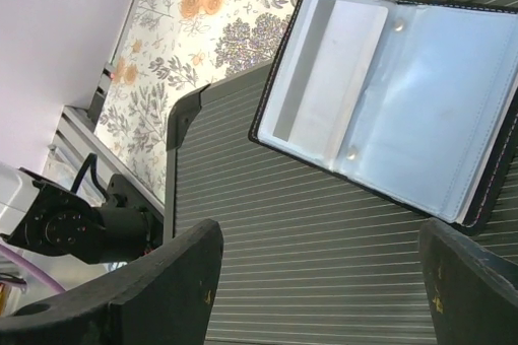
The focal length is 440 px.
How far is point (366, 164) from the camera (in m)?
0.227
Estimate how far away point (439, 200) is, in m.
0.201
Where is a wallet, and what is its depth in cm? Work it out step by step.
Position in the image: (405, 80)
Edge pixels: (361, 185), (437, 2)
Size in pixels = sqrt((437 - 361)^2 + (185 - 2)^2) = 198 px
Actual size ≈ 9.8 cm
Depth = focal length * actual size / size in pixels = 440 * 9.8 / 198 = 21.8 cm
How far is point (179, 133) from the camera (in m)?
0.338
